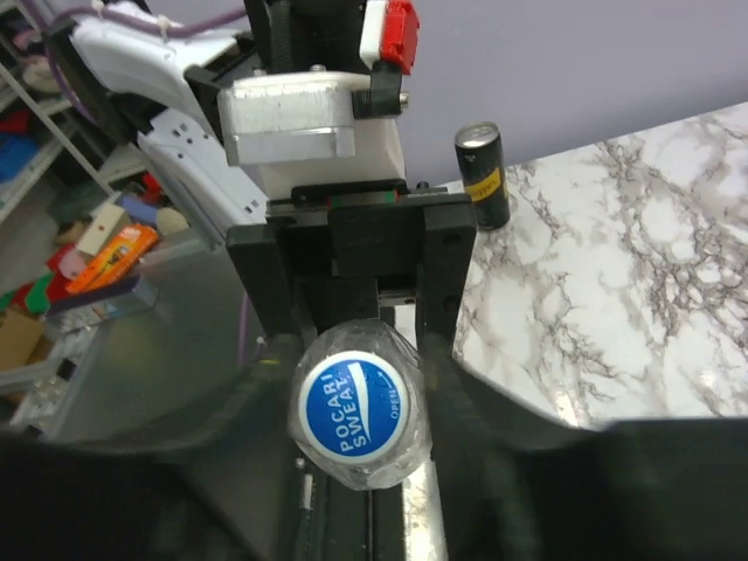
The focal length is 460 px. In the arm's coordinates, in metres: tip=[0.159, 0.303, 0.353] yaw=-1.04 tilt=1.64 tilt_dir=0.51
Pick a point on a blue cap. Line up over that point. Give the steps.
Blue cap: pixel (354, 394)
Going straight down, the gripper lands: below the picture
Gap right in the picture ≈ 0.004 m
Gap up in the picture ≈ -0.028 m, ignoring height (the point only appears above the landing spot because of the viewpoint)
Picture right, in the arm's axes = (cos(yaw), sin(yaw)) = (cos(-1.04), sin(-1.04)) = (0.506, -0.862)
Picture up, in the arm's axes = (-sin(yaw), cos(yaw)) = (0.862, 0.506)
Move = gap right * picture right + gap up * picture up = 0.004 * (0.506, -0.862) + (-0.028) * (0.862, 0.506) = (-0.022, -0.018) m
Goal = tip + move = (0.159, 0.303) + (-0.022, -0.018) = (0.137, 0.285) m
Length of the move = sqrt((-0.022)^2 + (-0.018)^2) = 0.028 m
Lined up before the move (within 0.02 m)? 0.028 >= 0.02, so no
